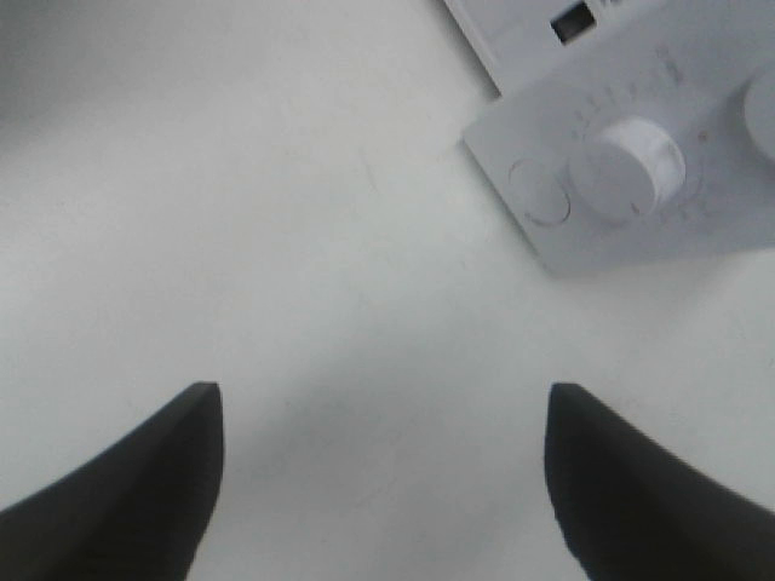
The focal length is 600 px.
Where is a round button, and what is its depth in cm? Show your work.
Location: (627, 170)
Endpoints: (582, 198), (673, 142)
Size in pixels = sqrt((673 - 582)^2 + (198 - 142)^2) = 107 px
True size ≈ 3.8 cm
Depth = focal length * true size / size in pixels = 600 * 3.8 / 107 = 21.3 cm
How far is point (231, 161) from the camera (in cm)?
28.4
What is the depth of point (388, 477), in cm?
29.3
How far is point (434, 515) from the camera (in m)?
0.299
